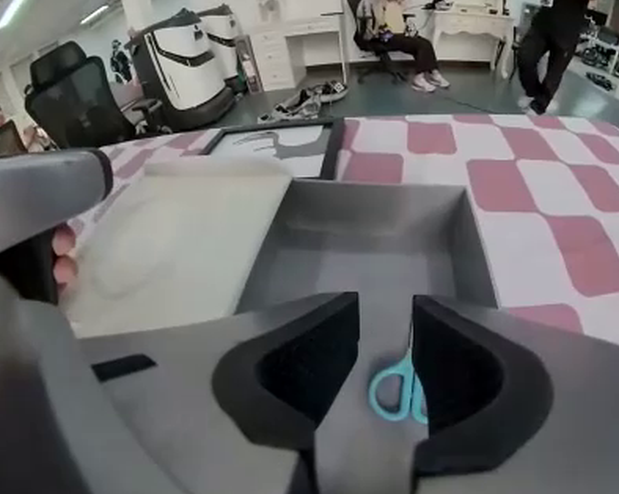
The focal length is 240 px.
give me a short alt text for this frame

Gripper over a grey tray on a checked tablecloth

Determine the additional camera distance of the surface at (x=508, y=90) over the surface at (x=255, y=199). Give it in mm. Answer in JSON.

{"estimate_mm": 1378}

What's the camera-distance offset of the surface at (x=475, y=69) beyond the surface at (x=429, y=218), in mm? Answer in JSON.

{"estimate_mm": 1751}

What margin of depth does the surface at (x=442, y=143) have over the surface at (x=168, y=206), in mm? Answer in JSON.

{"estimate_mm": 84}

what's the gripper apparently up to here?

It looks like it's picking up the scissors from the grey tray or putting them into it.

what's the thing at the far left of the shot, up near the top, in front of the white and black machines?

It's a black office chair with a mesh back.

please estimate depth for the spot at (x=465, y=247)
Give it in mm. Answer in JSON.

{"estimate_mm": 132}

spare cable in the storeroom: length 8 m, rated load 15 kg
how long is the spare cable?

8 m

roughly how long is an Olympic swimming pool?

An Olympic swimming pool is 50 metres long.

